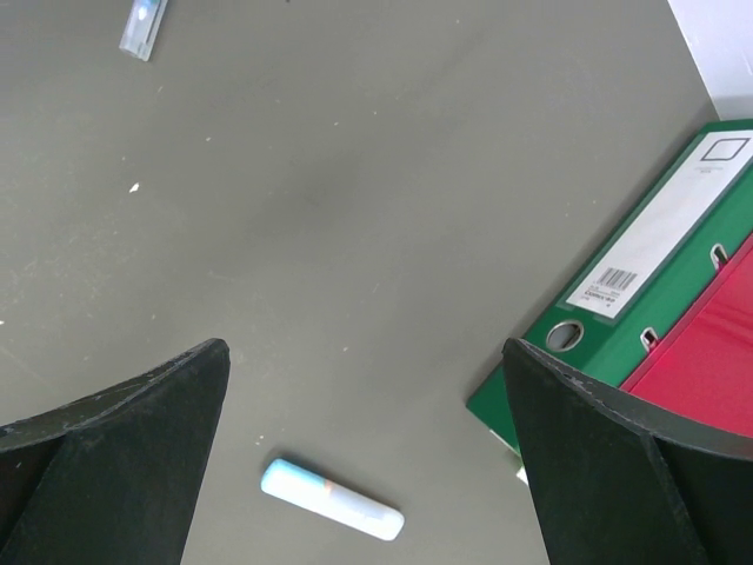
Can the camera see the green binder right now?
Yes.
